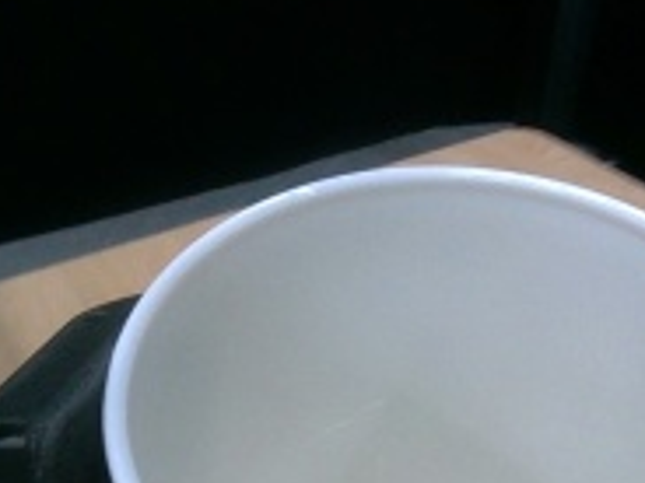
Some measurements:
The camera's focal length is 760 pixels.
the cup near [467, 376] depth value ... 11.5 cm
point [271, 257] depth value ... 9.5 cm
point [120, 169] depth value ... 102.8 cm
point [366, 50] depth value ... 119.0 cm
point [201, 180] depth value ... 111.1 cm
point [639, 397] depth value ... 9.3 cm
